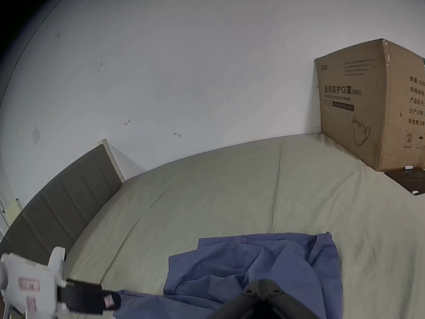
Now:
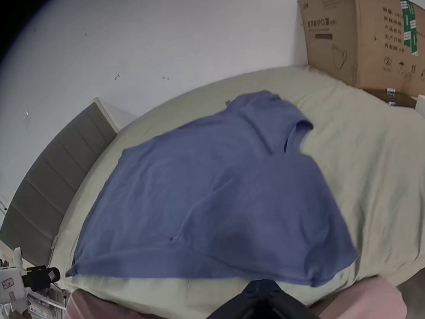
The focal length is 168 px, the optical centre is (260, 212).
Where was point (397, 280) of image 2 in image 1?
out of view
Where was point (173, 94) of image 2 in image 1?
[183, 153]
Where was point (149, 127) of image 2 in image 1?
[156, 197]
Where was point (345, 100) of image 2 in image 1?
[373, 196]
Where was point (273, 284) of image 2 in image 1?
on the gripper
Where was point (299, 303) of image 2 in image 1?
on the gripper
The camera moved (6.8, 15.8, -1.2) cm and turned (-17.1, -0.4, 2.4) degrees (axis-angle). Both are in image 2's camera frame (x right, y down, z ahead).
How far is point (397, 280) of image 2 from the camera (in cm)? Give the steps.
Match in image 1: out of view, so can't triangulate
Depth ≈ 16.8 cm
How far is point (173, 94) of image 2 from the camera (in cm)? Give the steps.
Match in image 1: (183, 153)
Lens distortion: too large to triangulate
Depth ≈ 85.6 cm
